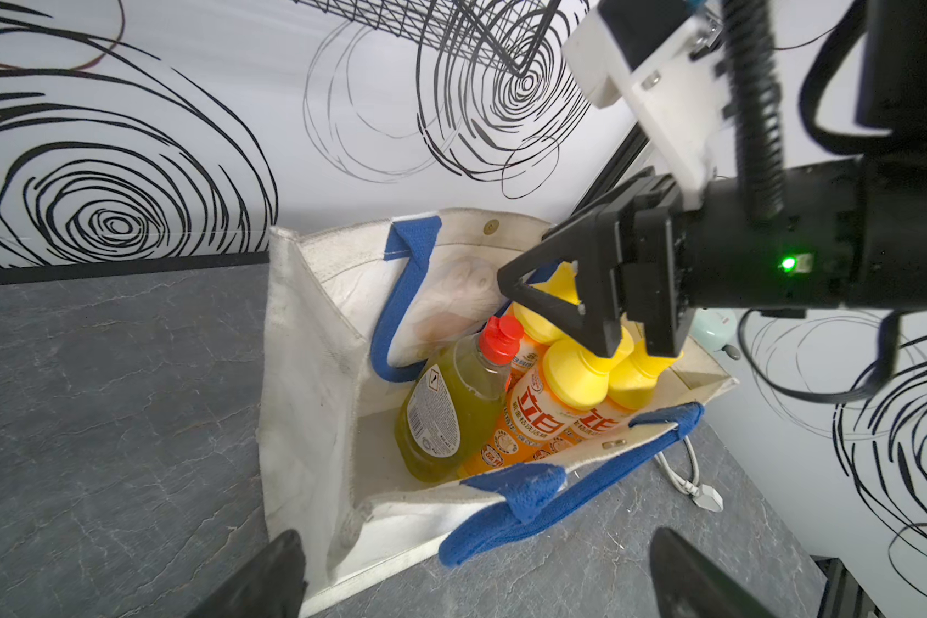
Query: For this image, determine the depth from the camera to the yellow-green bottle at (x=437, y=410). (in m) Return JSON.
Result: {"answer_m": 0.323}
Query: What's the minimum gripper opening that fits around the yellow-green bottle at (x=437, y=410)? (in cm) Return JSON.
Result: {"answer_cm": 8.0}
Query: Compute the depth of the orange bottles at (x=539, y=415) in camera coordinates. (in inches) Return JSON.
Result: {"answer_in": 11.4}
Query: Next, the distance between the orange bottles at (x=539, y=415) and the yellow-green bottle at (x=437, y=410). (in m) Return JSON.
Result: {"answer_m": 0.091}
